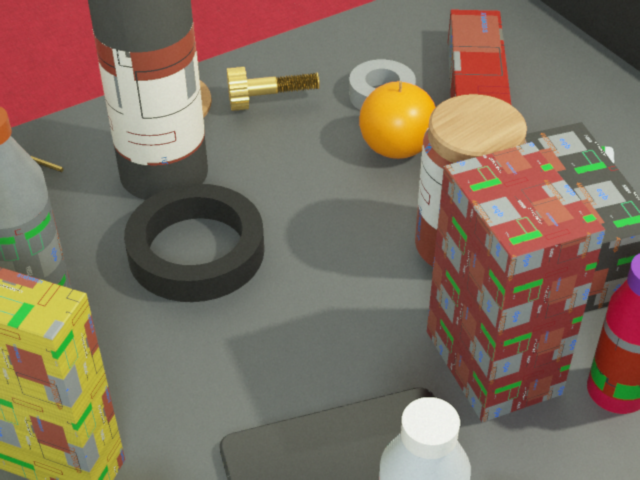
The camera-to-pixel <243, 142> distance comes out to 94.9 cm.
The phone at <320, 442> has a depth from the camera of 71.5 cm.
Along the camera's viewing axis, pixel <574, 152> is 82.2 cm out.
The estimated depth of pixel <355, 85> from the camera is 97.6 cm.
